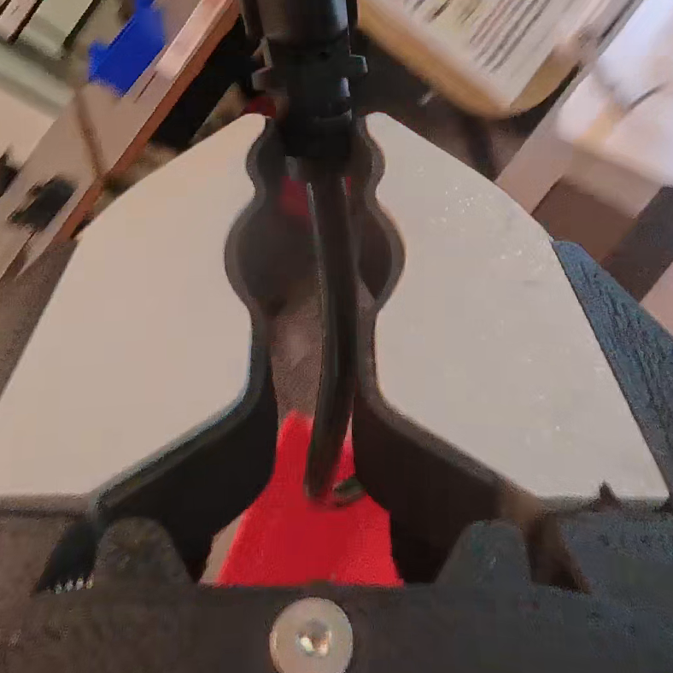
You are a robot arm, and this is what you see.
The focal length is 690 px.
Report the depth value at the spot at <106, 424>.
about 7.3cm
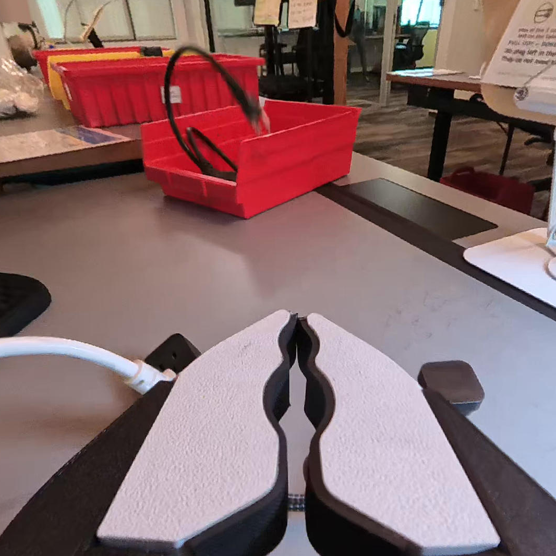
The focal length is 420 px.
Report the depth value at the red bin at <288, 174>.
about 64.2cm
